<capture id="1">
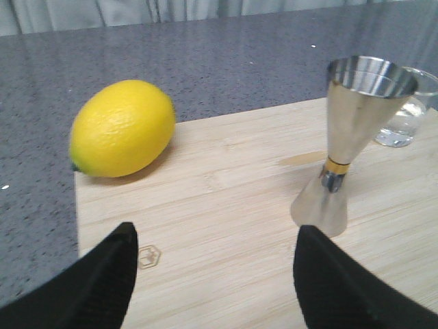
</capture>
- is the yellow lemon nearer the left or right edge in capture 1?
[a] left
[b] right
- [a]
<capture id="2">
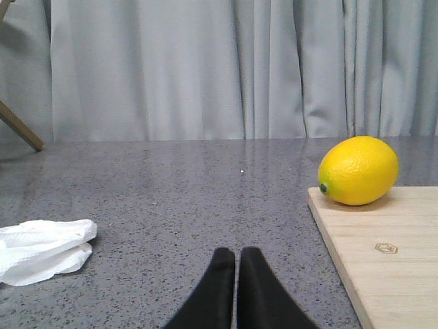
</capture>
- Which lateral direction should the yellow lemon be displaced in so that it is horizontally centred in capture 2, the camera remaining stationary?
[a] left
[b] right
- [a]
